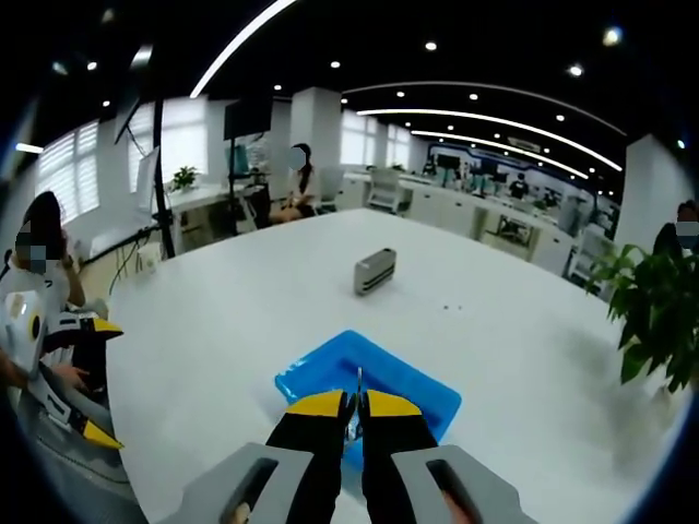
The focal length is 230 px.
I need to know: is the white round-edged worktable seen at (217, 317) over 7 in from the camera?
Yes
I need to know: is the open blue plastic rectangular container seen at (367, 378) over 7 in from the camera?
Yes
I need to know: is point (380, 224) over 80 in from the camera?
No
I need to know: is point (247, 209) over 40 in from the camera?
Yes
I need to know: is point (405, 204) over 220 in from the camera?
No
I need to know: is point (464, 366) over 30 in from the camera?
No
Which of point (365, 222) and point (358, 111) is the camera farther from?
Point (358, 111)
